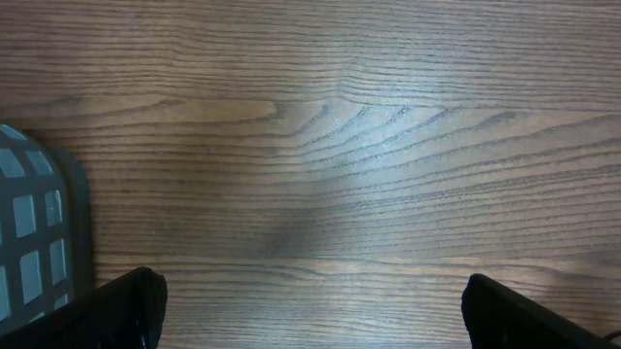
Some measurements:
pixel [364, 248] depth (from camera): 254 millimetres
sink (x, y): not found
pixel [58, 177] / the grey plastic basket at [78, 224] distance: 40 millimetres
